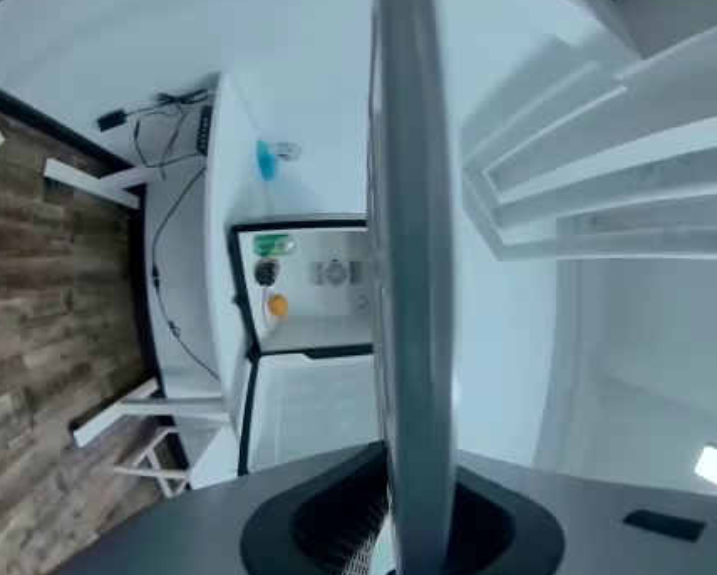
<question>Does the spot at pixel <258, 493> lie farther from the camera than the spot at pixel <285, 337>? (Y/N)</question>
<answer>N</answer>
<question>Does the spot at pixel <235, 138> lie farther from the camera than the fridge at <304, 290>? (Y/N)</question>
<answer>N</answer>
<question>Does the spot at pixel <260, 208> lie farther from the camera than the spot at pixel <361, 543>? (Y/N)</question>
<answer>Y</answer>
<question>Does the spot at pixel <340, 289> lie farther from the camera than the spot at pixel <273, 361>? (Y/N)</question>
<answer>Y</answer>
